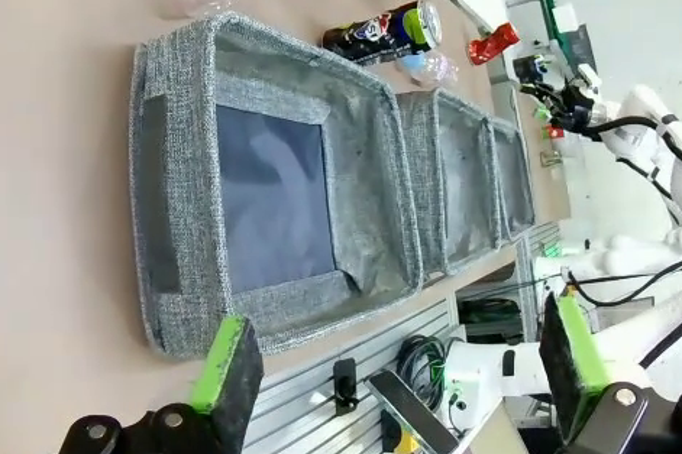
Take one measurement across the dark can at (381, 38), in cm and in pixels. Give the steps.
Actual span: about 5.2 cm
Endpoints: (376, 16), (388, 61)
Span in the image = sqrt((388 - 376)^2 + (61 - 16)^2) = 47 px
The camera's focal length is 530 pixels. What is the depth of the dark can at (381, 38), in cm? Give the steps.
Distance = focal length * actual span / span in the image = 530 * 5.2 / 47 = 58.6 cm
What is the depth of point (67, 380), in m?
0.285
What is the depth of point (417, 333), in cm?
101.8
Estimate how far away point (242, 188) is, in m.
0.439
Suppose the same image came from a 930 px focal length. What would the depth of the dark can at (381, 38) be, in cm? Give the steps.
Distance = focal length * actual span / span in the image = 930 * 5.2 / 47 = 102.9 cm
